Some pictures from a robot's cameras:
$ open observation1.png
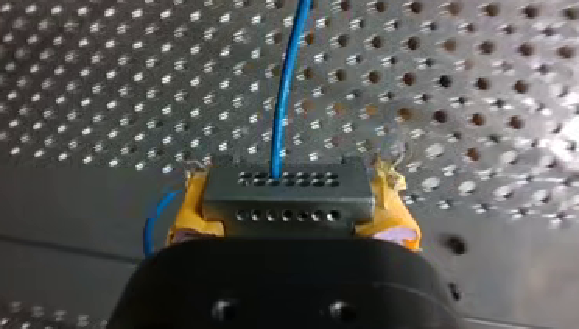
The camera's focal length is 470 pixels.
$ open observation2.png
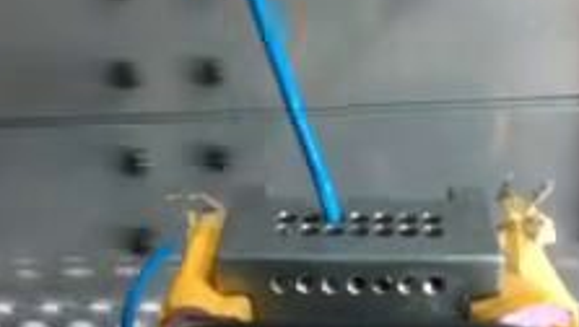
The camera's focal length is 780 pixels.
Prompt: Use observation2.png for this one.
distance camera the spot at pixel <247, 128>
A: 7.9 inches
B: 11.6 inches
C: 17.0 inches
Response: B

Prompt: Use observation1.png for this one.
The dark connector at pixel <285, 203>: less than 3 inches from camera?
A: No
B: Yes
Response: A

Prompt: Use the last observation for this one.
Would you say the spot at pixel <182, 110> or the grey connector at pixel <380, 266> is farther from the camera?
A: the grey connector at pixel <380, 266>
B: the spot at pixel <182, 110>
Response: B

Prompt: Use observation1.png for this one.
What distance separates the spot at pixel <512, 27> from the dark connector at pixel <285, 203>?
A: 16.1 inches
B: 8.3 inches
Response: B

